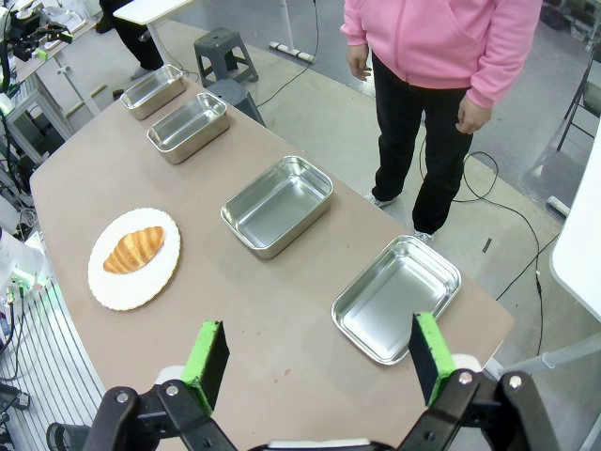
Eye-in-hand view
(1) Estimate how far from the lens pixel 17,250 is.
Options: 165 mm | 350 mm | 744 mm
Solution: 744 mm
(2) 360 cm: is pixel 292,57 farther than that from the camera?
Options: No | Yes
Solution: No
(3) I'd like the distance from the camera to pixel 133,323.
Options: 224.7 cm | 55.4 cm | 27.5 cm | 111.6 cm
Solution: 55.4 cm
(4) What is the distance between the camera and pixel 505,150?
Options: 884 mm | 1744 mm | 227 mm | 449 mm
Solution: 1744 mm
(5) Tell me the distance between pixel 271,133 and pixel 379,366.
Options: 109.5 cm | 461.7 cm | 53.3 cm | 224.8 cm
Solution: 53.3 cm
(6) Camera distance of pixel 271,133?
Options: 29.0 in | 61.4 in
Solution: 29.0 in
